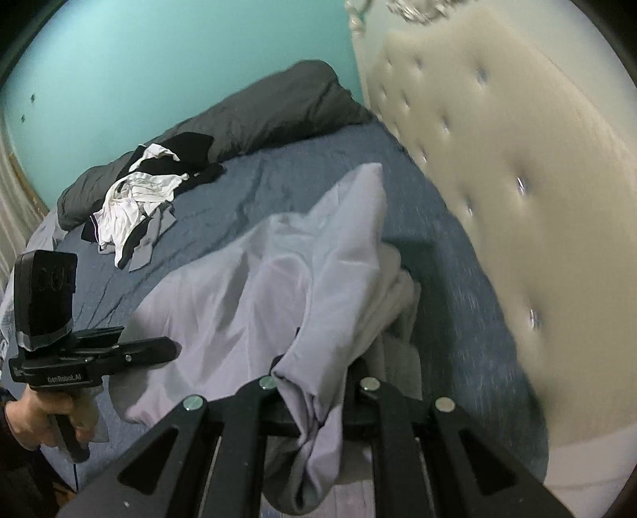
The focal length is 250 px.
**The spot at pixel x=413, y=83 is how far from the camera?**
359 millimetres.

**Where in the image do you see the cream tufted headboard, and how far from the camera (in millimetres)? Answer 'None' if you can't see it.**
x=498, y=167, 207 millimetres

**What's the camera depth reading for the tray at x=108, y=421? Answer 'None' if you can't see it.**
None

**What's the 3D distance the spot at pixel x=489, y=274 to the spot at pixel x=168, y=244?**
683 millimetres.

